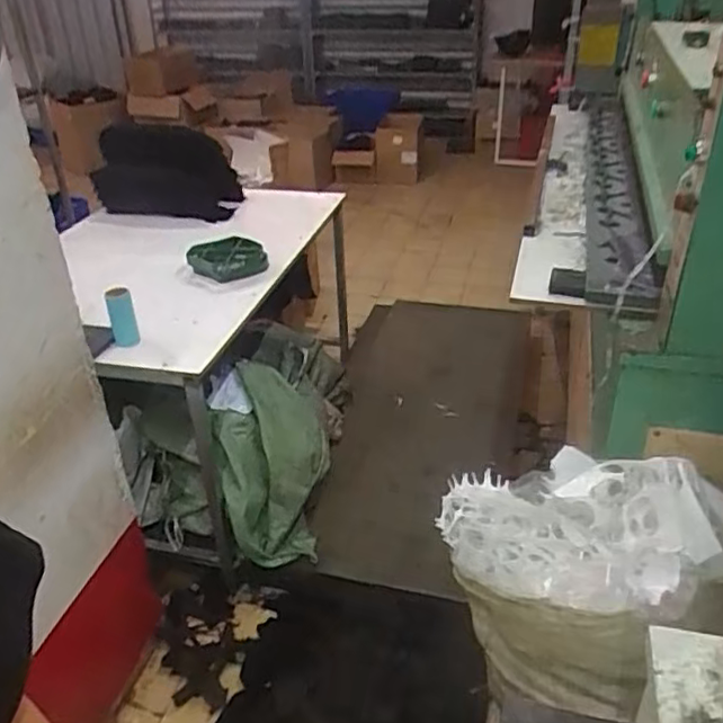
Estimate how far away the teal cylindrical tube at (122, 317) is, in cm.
166.5
